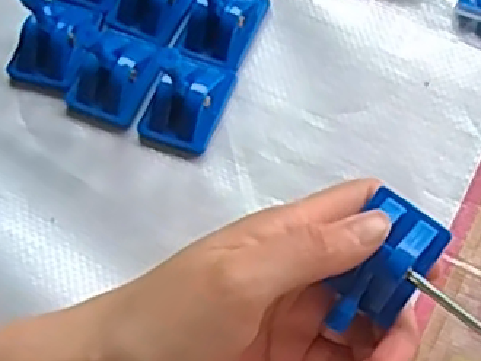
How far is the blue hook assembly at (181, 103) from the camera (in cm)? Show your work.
Edges: (204, 61), (167, 151)
Physical span ≈ 4.5 cm
Apparent span = √((204 - 167)² + (151 - 61)²) = 97 px
Focal length ≈ 820 px
Depth = focal length × physical span / apparent span = 820 × 4.5 / 97 = 38.0 cm
